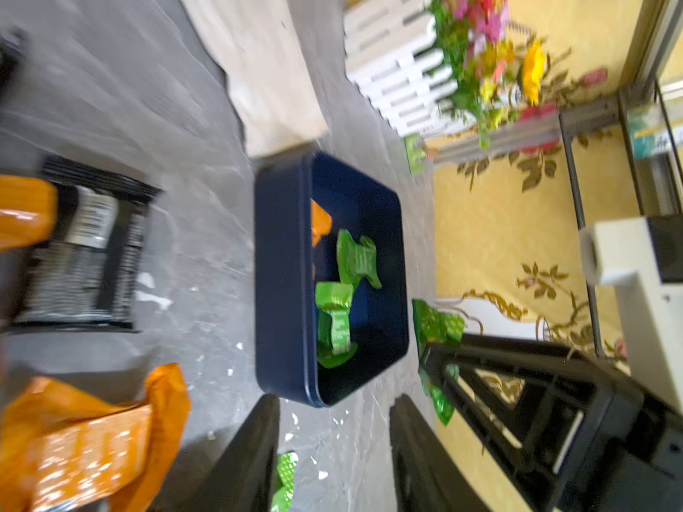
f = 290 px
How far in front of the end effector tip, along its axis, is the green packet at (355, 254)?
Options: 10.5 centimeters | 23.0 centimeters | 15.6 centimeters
23.0 centimeters
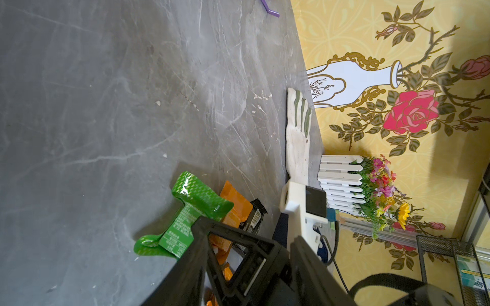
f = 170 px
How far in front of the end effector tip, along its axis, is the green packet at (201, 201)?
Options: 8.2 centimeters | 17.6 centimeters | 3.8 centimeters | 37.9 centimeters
8.2 centimeters
